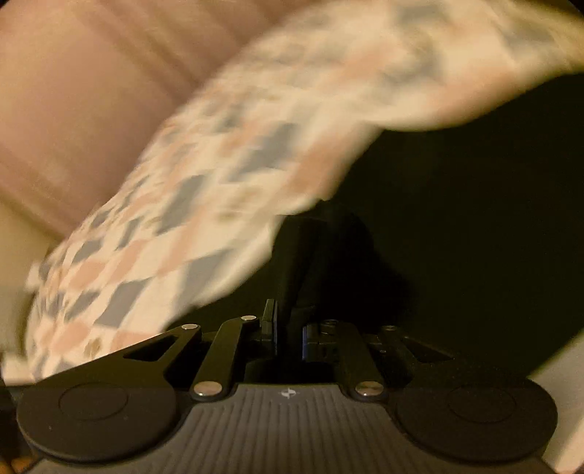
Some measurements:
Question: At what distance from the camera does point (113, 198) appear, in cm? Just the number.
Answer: 104.7

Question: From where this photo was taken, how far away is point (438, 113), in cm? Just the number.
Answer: 26.3

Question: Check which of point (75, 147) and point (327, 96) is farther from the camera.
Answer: point (75, 147)

